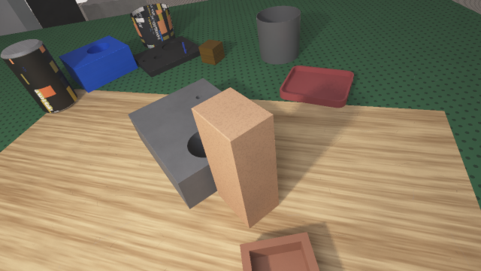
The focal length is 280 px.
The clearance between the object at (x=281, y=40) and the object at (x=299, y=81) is 0.038m.
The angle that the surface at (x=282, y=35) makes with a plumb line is 1 deg.
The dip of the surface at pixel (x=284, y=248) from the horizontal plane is 89 deg.
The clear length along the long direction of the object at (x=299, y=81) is 0.102m.
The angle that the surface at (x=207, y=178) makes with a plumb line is 0 deg.
